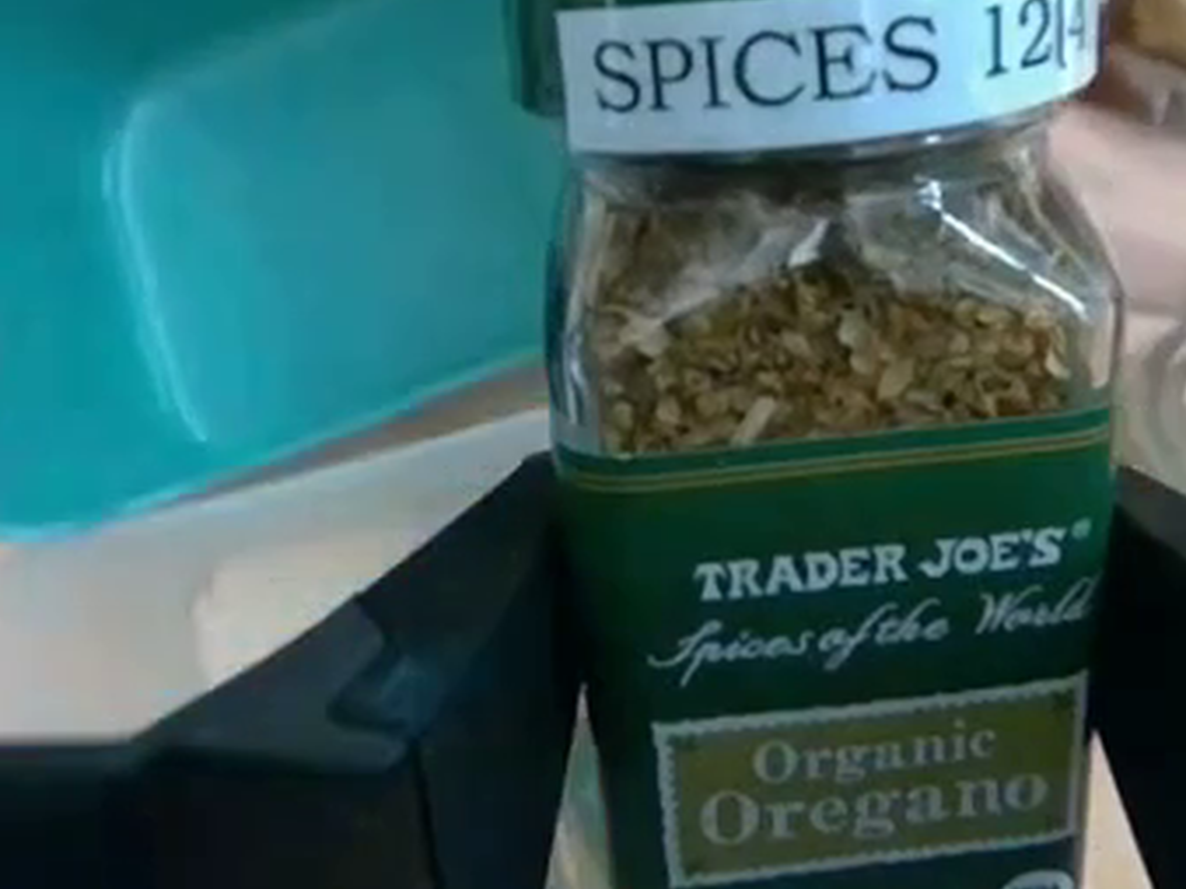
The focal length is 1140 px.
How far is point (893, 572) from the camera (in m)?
0.084
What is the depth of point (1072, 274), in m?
0.084
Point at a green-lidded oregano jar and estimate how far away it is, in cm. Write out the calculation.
Pixel: (837, 306)
Edges: (558, 440), (1110, 402)
Apparent size = sqrt((1110 - 558)^2 + (440 - 402)^2) = 553 px
Actual size: about 4.1 cm
Depth = focal length * actual size / apparent size = 1140 * 4.1 / 553 = 8.5 cm
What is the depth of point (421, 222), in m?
0.314
